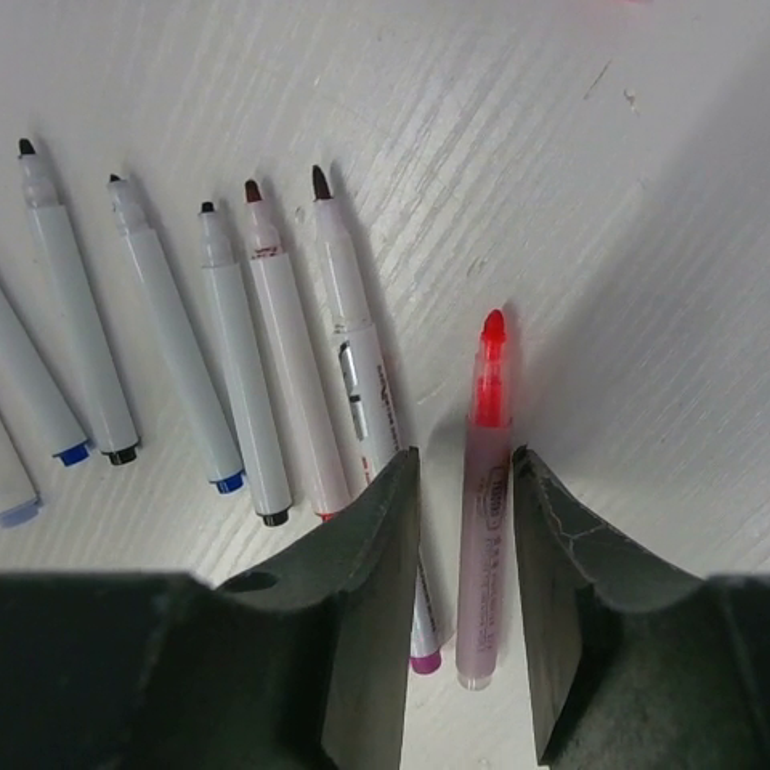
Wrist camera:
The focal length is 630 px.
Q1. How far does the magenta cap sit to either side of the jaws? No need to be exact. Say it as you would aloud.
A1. left one centimetre

